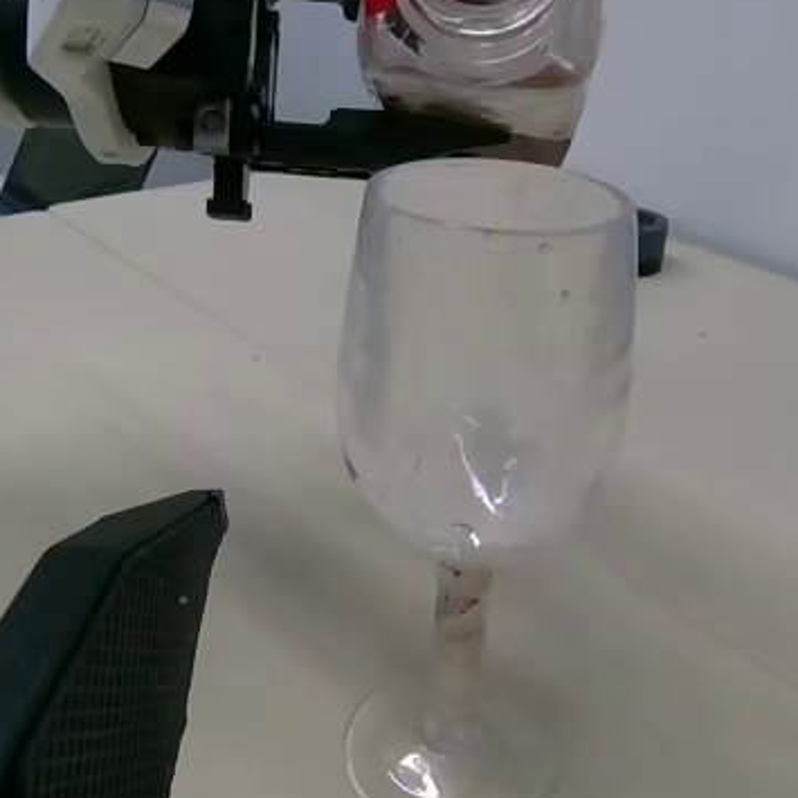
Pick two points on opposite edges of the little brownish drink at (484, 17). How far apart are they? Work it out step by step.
Real span ≈ 6.1 cm
Opposite edges: (363, 0), (601, 35)
Span in pixels = √((601 − 363)² + (35 − 0)²) = 241 px
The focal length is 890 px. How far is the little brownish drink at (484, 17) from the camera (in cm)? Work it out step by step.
Depth = focal length × real span ÷ span in pixels = 890 × 6.1 ÷ 241 = 22.5 cm
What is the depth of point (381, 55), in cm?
22.6
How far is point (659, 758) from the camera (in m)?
0.281
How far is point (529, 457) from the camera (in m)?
0.209
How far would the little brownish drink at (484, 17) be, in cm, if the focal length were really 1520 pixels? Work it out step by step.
Depth = focal length × real span ÷ span in pixels = 1520 × 6.1 ÷ 241 = 38.5 cm
